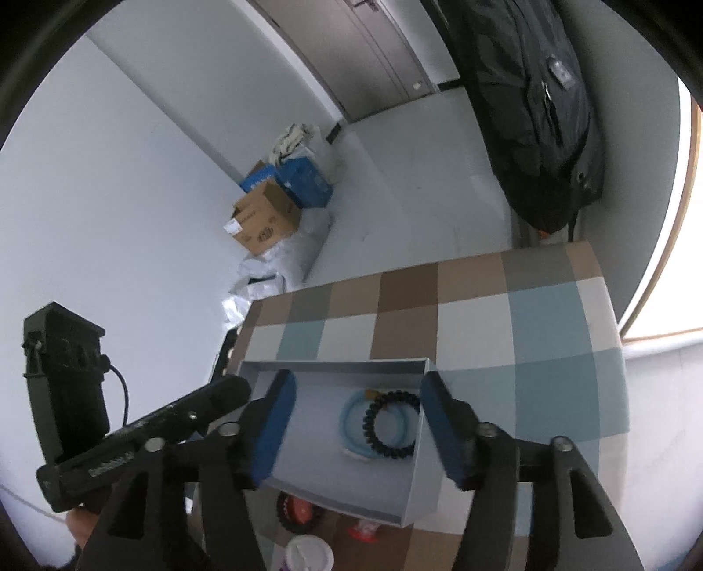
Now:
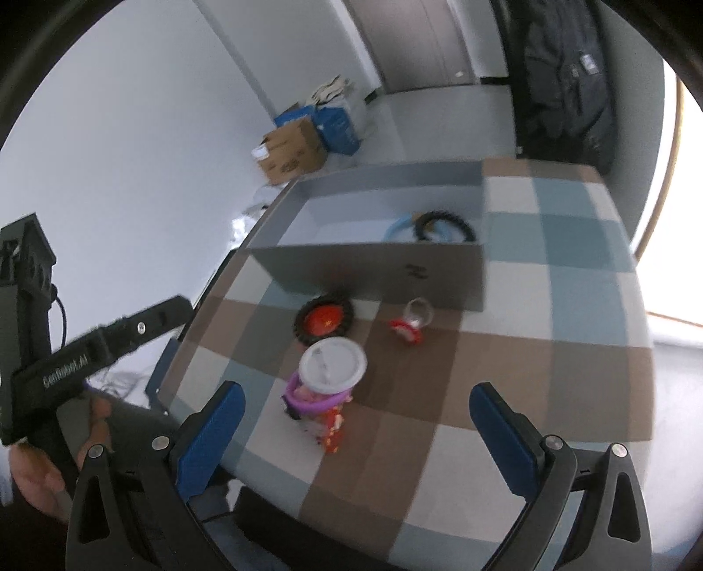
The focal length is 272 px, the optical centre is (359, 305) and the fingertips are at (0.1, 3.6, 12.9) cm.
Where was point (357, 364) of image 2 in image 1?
[327, 561]
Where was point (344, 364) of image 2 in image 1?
[317, 560]
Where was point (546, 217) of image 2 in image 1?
[521, 368]
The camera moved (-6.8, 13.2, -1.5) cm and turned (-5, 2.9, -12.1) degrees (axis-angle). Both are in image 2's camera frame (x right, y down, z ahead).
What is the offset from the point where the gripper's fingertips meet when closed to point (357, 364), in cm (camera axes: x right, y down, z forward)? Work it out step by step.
Same point in image 1: (327, 561)
Lens distortion: too large to triangulate
Depth ≈ 16.1 cm
Right of the camera = (x − centre x) × depth / focal length = (357 − 359) × 16.1 / 272 = -0.1 cm
Down from the camera = (y − centre y) × depth / focal length = (364 − 305) × 16.1 / 272 = 3.5 cm
From the fingertips = (right, down, depth) − fingertips = (-0.1, 3.5, 16.1) − (0.1, 3.6, 12.9) = (-0.2, -0.1, 3.2) cm
Is that point where the fingertips would close? no
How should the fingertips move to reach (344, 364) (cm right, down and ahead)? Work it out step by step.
Same point in image 1: (317, 560)
Lens distortion: too large to triangulate
Depth ≈ 16.3 cm
Right of the camera = (x − centre x) × depth / focal length = (344 − 359) × 16.3 / 272 = -0.9 cm
Down from the camera = (y − centre y) × depth / focal length = (364 − 305) × 16.3 / 272 = 3.5 cm
From the fingertips = (right, down, depth) − fingertips = (-0.9, 3.5, 16.3) − (0.1, 3.6, 12.9) = (-1.0, -0.1, 3.4) cm
Is that point where the fingertips would close? no
